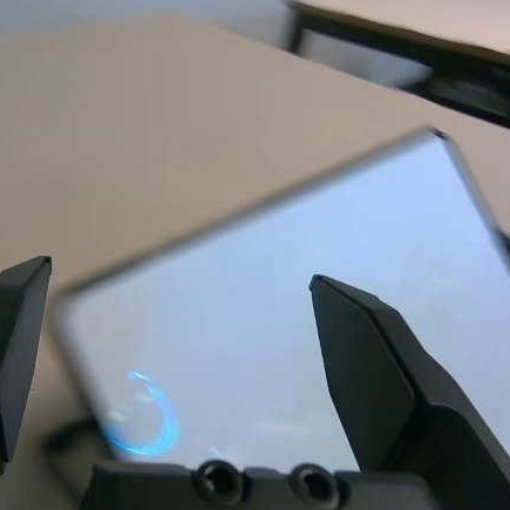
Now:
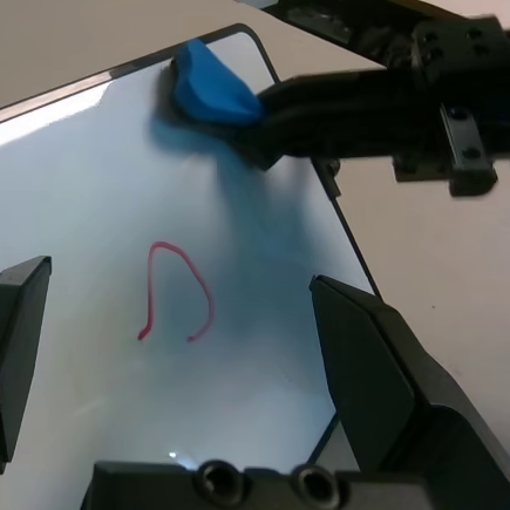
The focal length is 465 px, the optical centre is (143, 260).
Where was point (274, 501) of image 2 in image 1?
on the gripper
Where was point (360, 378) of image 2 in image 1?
on the gripper
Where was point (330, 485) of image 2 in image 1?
on the gripper
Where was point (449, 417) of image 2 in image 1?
on the gripper
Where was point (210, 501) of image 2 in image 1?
on the gripper
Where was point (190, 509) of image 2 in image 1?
on the gripper
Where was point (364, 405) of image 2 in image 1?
on the gripper
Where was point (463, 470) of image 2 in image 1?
on the gripper
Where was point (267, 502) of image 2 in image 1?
on the gripper
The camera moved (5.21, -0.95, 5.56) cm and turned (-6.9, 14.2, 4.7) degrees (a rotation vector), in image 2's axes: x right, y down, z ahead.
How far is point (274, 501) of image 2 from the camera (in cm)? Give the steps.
Match in image 1: it moves with the camera, so can't triangulate
Estimated depth ≈ 5.6 cm
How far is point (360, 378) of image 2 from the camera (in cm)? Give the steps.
Match in image 1: it moves with the camera, so can't triangulate
Estimated depth ≈ 9.7 cm
